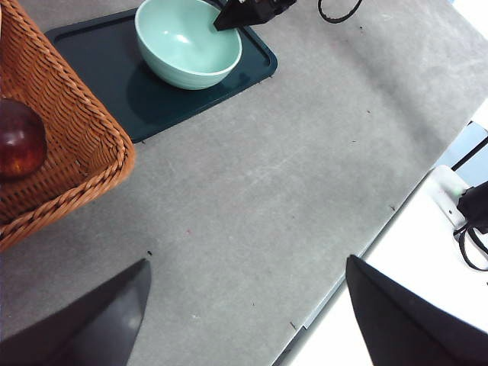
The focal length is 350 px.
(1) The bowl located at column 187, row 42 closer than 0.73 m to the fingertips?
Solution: yes
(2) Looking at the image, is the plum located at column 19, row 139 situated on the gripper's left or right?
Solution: left
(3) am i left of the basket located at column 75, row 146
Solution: no
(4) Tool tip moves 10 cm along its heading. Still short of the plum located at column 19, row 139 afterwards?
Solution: yes
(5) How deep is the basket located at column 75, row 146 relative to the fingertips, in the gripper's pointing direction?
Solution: approx. 214 mm
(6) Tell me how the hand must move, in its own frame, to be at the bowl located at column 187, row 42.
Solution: 82 mm left, 85 mm up, 381 mm forward
